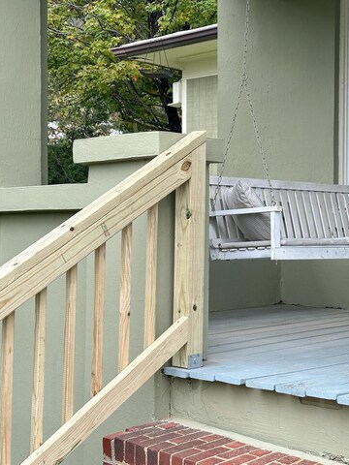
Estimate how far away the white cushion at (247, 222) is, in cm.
501.6
